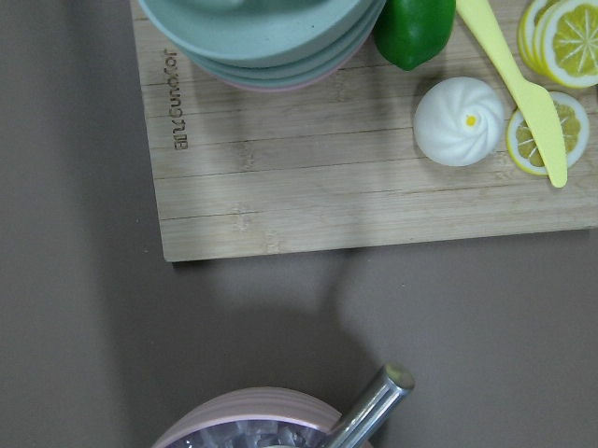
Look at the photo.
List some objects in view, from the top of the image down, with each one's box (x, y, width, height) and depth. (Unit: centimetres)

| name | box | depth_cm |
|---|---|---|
| wooden cutting board | [132, 0, 466, 261] | 31.9 |
| lemon slice | [536, 0, 62, 88] | 29.0 |
| green bell pepper | [373, 0, 83, 70] | 26.2 |
| teal bowl | [139, 0, 235, 67] | 24.7 |
| lemon slice | [518, 0, 43, 73] | 29.3 |
| yellow plastic knife | [456, 0, 111, 188] | 30.5 |
| lemon slice | [505, 92, 85, 83] | 31.4 |
| metal cylindrical handle | [318, 364, 97, 84] | 21.9 |

